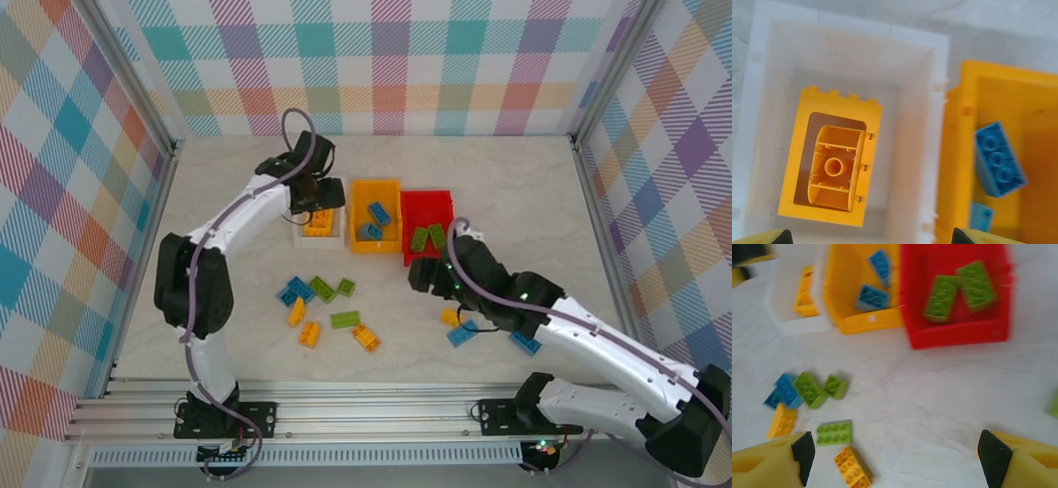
1. How far left or right of the fingertips is the yellow brick located at (835,167)?
1.0 inches left
2. Left/right offset of the white bin located at (747,143) with respect to the end effector?
2.7 inches left
3. How far must you still advance to be level with the white bin located at (747,143)?
2.2 inches
4. Up or down from the gripper's aim in the wrist cam: how far to the white bin located at (747,143)?
0.6 inches up
